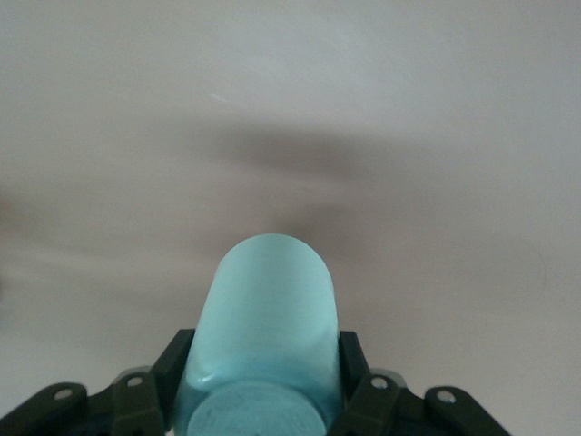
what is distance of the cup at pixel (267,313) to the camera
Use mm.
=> About 134 millimetres.
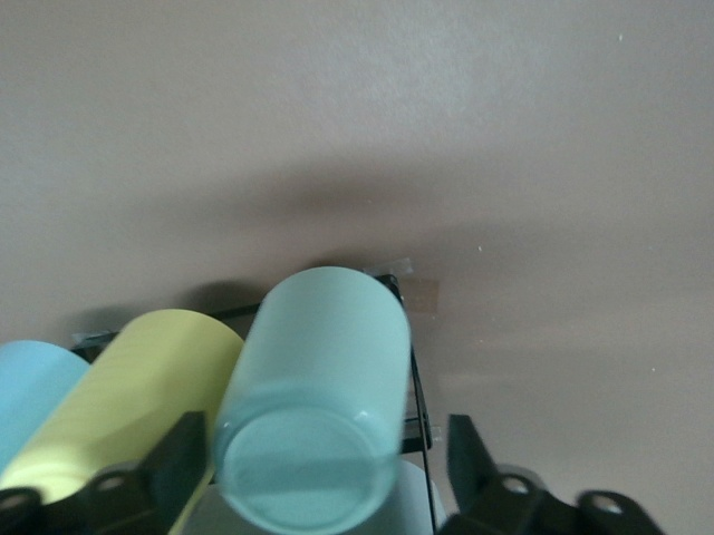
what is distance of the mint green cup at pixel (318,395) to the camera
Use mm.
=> About 129 millimetres.
